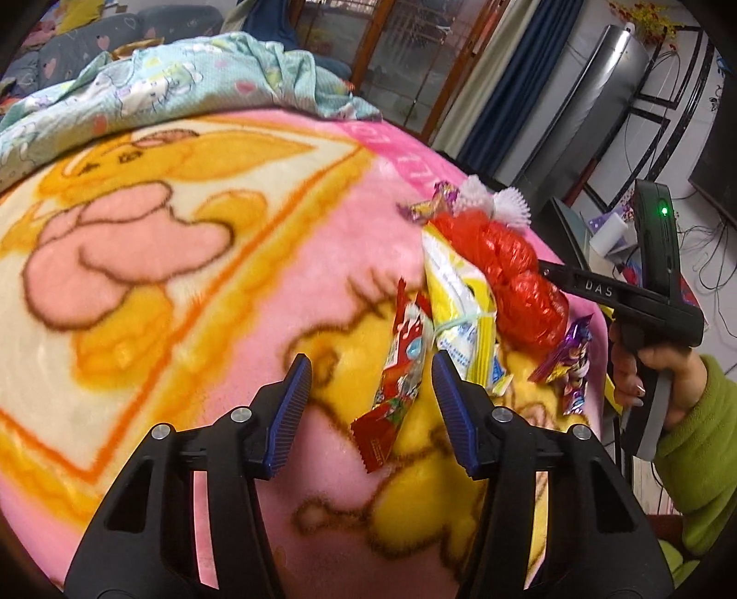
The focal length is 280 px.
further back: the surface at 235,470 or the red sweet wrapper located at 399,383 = red sweet wrapper located at 399,383
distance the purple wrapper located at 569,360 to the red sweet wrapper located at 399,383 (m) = 0.13
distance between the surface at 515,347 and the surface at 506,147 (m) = 2.12
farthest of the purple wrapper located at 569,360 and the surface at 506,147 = surface at 506,147
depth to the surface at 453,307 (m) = 0.16
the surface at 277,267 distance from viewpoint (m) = 0.17
